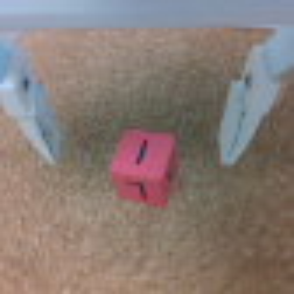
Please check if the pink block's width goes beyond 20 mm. yes
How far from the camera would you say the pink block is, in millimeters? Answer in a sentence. From the viewpoint of this photo, the pink block is 224 mm away.
